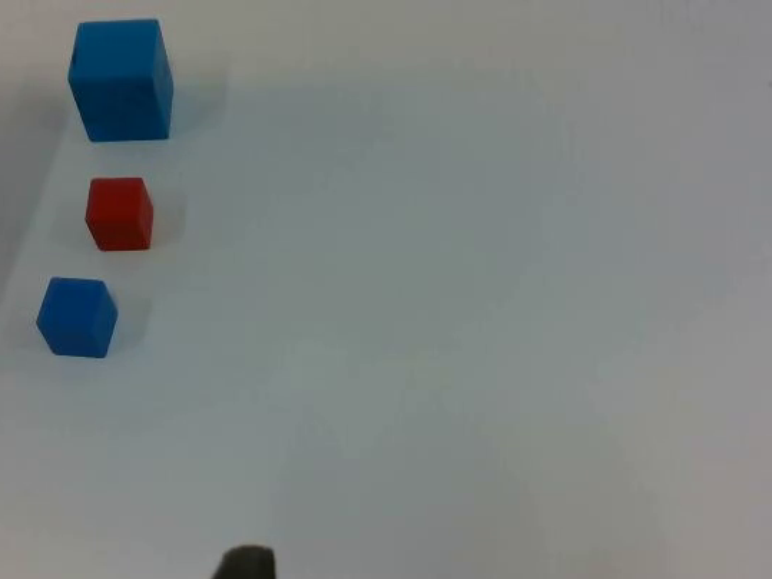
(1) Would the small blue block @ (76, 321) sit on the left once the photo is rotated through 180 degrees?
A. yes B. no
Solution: B
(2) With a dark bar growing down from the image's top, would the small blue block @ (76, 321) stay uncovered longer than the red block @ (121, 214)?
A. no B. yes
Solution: B
